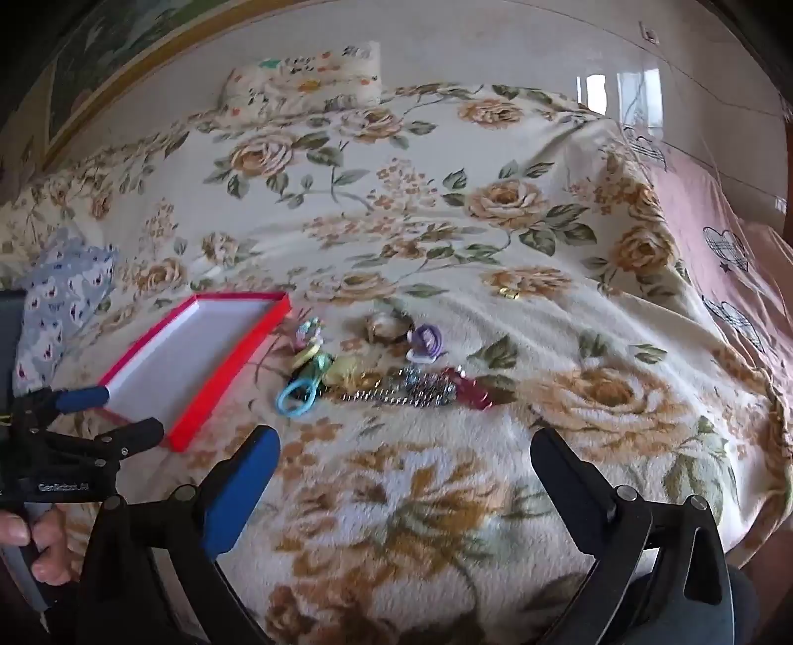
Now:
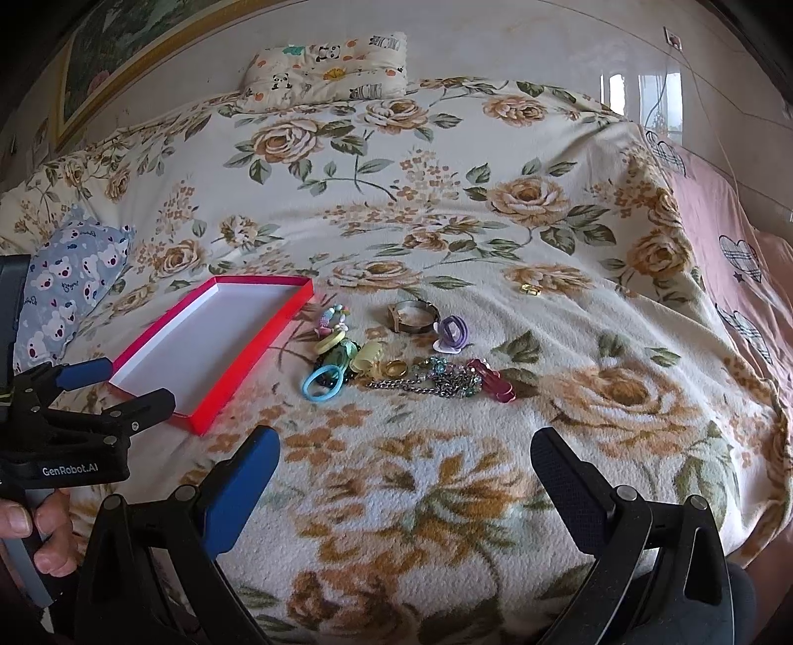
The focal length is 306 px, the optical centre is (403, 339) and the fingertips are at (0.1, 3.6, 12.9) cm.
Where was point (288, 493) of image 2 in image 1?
[262, 508]
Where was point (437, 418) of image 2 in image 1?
[410, 429]
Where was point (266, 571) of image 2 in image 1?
[245, 585]
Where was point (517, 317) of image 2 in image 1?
[494, 322]
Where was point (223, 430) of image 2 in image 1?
[201, 447]
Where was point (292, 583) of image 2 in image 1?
[268, 597]
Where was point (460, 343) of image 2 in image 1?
[434, 351]
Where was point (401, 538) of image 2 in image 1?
[373, 552]
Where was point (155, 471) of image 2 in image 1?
[140, 487]
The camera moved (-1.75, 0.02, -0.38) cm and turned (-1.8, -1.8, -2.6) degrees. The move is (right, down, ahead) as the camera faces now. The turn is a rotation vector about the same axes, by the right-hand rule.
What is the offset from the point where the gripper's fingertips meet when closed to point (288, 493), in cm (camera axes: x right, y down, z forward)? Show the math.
Same point in image 1: (262, 508)
Lens distortion: too large to triangulate
Depth ≈ 18.6 cm
Right of the camera ≈ -8.1 cm
Down from the camera ≈ 10.9 cm
Offset = (right, down, depth) - fingertips = (-8.1, 10.9, 18.6) - (0.1, 3.6, 12.9) = (-8.2, 7.3, 5.7) cm
Between the fingers? no
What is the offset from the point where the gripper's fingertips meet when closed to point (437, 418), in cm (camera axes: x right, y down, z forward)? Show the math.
Same point in image 1: (410, 429)
Lens distortion: small
Corrected for the turn = (410, 429) rotated by (1.8, 1.8, 2.6) degrees = (416, 419)
Shift in x = 416 - 437 = -21 px
Pixels from centre = 416 - 403 = 13 px
Depth = (focal length · move right - pixels from centre · move ahead) / shift = (306 · (-1.75) - 13 · (-0.38)) / (-21) = (-535.5 - (-4.94)) / (-21) = -530.56 / (-21) = 25.3 cm
Right of the camera ≈ 2.9 cm
Down from the camera ≈ 6.7 cm
Offset = (right, down, depth) - fingertips = (2.9, 6.7, 25.3) - (0.1, 3.6, 12.9) = (2.8, 3.1, 12.4) cm
Between the fingers? no
